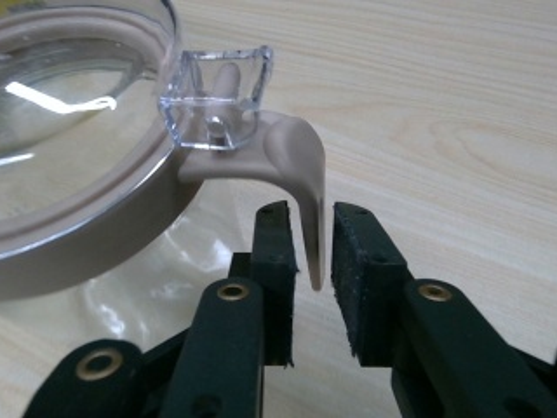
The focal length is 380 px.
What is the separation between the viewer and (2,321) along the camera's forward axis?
0.155 meters

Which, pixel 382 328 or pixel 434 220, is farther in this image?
pixel 434 220

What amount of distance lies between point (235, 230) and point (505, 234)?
0.119 m

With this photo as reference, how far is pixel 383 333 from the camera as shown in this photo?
0.076 metres

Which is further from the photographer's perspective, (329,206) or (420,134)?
(420,134)

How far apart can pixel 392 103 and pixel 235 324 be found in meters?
0.186

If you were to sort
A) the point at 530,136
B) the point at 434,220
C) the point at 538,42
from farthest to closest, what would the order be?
the point at 538,42 → the point at 530,136 → the point at 434,220

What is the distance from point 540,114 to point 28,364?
0.887ft

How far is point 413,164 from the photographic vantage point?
0.189 meters

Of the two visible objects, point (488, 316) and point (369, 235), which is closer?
point (369, 235)

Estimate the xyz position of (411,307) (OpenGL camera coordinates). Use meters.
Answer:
(0.024, -0.017, -0.067)

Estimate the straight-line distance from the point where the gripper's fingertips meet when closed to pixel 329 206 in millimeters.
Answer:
68

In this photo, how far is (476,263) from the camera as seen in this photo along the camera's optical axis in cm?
15.8

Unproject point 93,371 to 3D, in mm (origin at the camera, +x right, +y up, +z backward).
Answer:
(-28, -24, -56)

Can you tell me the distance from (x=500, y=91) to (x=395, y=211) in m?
0.108

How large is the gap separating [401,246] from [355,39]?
15.5 centimetres

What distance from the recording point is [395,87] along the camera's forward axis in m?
0.222

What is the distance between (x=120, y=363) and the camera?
0.056 metres

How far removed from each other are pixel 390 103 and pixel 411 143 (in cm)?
3.2

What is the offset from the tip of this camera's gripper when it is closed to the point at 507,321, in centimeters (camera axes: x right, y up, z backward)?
(7.9, -3.5, -3.2)

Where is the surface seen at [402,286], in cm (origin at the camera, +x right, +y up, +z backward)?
(2.5, -1.5, -7.4)

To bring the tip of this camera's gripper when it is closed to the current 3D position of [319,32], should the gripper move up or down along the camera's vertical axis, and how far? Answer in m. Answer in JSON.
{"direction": "up", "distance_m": 0.129}

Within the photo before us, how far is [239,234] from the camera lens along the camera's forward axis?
0.171m

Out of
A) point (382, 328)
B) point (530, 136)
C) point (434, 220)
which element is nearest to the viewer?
point (382, 328)

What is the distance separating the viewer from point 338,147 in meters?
0.198

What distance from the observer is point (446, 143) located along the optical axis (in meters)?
0.196

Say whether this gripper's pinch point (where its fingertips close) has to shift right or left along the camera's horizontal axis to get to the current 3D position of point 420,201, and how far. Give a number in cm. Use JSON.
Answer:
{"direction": "right", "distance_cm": 5.8}
